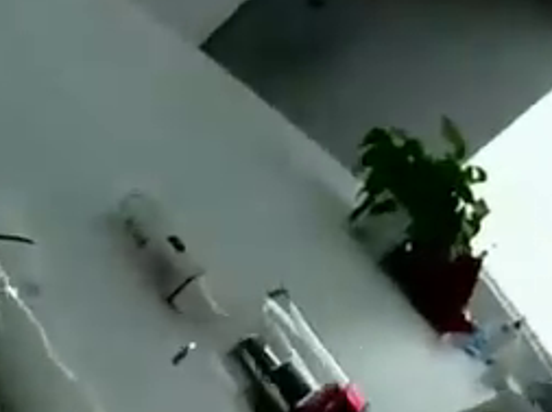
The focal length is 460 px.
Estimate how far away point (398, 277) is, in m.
1.140
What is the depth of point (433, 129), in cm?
265.6
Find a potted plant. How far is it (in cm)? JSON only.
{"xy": [420, 188], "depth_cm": 102.7}
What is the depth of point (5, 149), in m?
0.267
